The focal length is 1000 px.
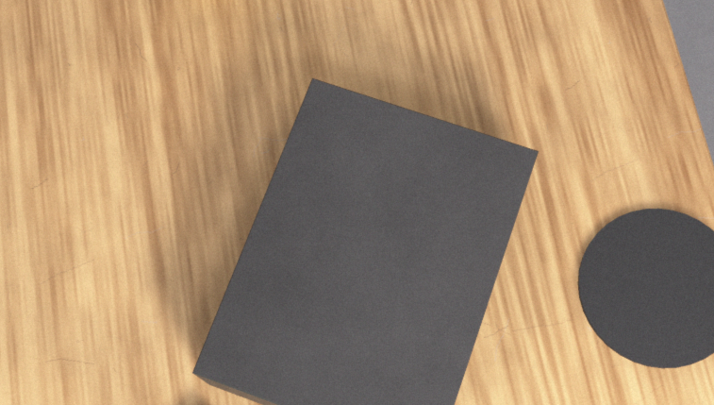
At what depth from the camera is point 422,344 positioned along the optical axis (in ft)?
1.86

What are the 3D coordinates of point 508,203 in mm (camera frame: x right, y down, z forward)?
(90, 1, 589)

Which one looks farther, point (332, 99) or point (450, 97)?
point (450, 97)

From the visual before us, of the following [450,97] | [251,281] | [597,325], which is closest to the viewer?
[251,281]

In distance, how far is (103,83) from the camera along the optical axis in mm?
685

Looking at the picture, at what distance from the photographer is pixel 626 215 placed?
641mm

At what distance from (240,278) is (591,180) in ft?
0.79

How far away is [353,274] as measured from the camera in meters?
0.58

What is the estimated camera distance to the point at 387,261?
1.907 feet

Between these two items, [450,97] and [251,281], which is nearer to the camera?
[251,281]

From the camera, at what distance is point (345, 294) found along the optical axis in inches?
22.69

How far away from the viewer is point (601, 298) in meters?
0.63

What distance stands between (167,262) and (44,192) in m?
0.10

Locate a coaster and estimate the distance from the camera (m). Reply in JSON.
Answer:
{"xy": [660, 288], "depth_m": 0.626}

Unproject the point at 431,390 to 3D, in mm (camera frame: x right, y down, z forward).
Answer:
(42, 105, 558)

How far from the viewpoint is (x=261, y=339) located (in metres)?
0.57

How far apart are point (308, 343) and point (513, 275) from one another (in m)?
0.15

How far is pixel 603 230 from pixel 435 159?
0.12 m

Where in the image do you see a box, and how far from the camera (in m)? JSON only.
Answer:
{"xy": [367, 267], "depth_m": 0.581}
